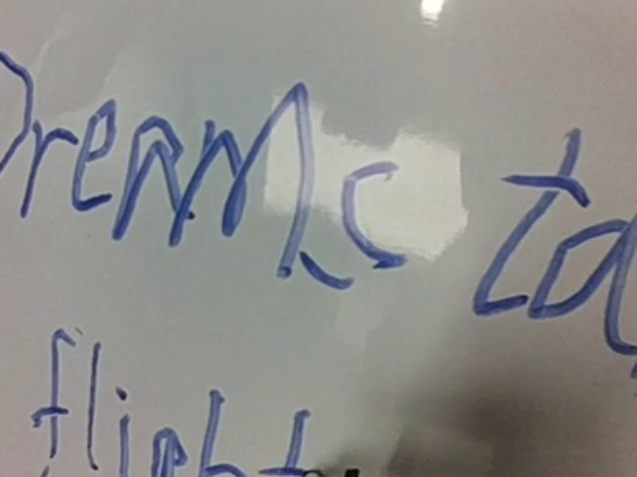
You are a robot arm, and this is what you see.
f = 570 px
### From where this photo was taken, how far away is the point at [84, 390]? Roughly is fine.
16 centimetres

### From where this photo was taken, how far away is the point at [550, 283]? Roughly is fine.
11 centimetres

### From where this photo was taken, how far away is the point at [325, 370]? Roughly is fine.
13 centimetres

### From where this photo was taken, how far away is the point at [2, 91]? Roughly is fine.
15 centimetres

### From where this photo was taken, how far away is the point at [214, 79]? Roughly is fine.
13 centimetres

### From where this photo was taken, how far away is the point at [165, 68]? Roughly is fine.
13 centimetres

